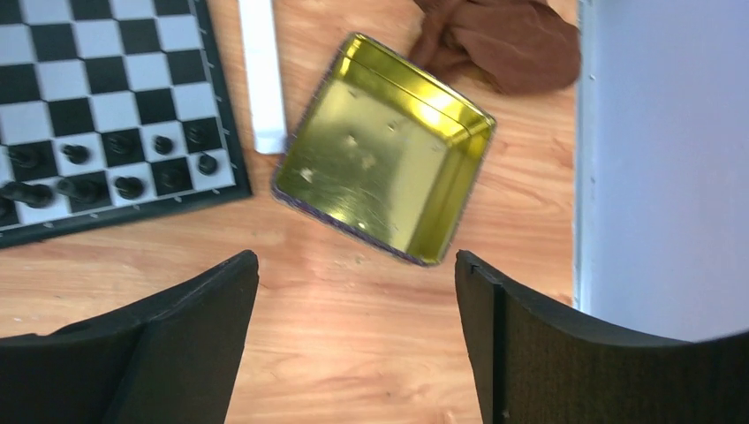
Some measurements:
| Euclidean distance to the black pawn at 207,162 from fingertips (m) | 0.235 |
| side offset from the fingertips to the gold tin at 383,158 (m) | right: 0.018 |
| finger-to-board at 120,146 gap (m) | 0.272 |
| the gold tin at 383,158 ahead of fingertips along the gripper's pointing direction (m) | 0.220 |
